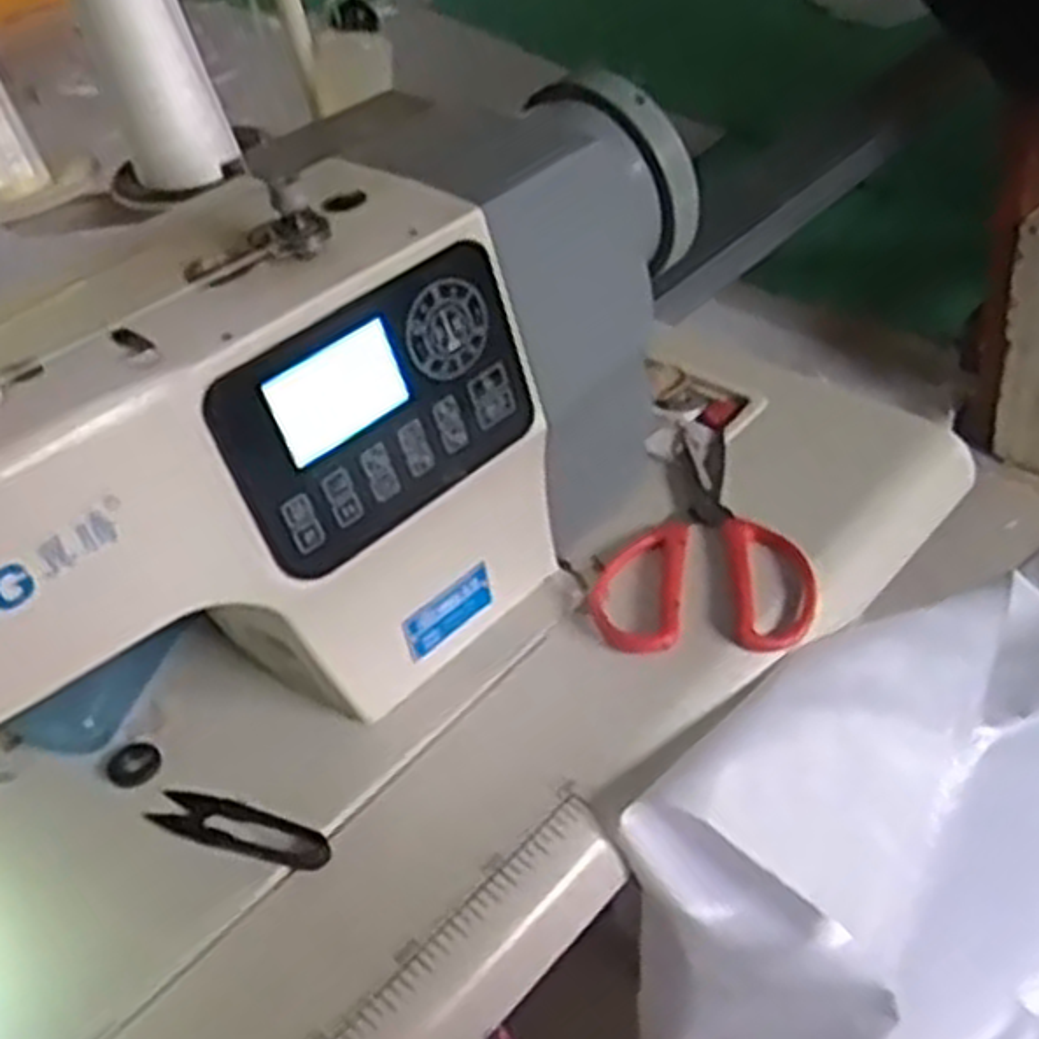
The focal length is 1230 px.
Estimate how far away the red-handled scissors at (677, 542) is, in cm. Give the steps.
Edges: (727, 403), (728, 640)
True size across the view ≈ 13.8 cm
Apparent size = √((728 - 727)² + (640 - 403)²) = 237 px
Depth = focal length × true size / apparent size = 1230 × 13.8 / 237 = 71.6 cm
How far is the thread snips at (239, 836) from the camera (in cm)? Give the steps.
Edges: (149, 811), (329, 863)
True size across the view ≈ 8.8 cm
Apparent size = √((329 - 149)² + (863 - 811)²) = 187 px
Depth = focal length × true size / apparent size = 1230 × 8.8 / 187 = 57.9 cm
